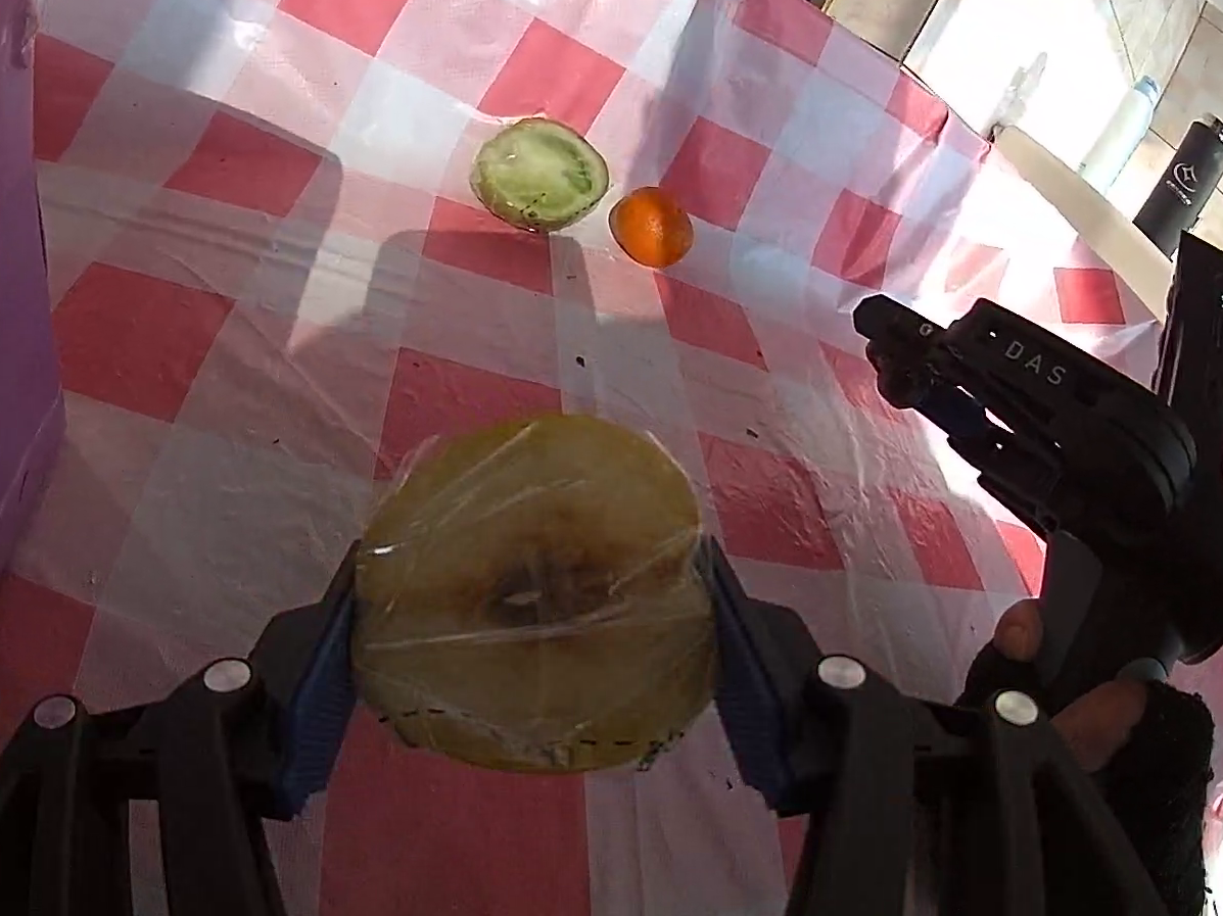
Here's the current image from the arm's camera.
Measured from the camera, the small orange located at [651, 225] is 30 cm away.
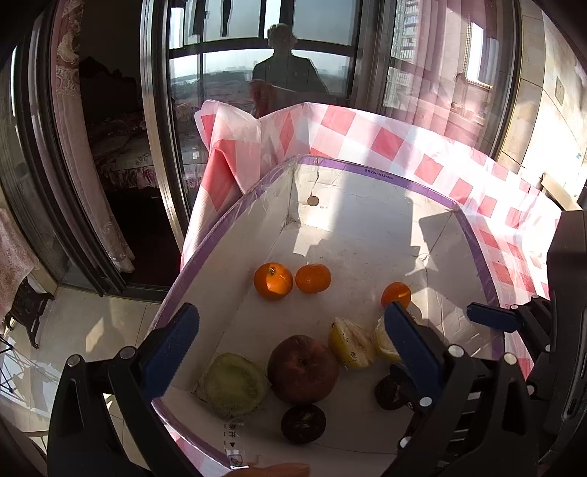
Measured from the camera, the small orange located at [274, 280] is 24 cm away.
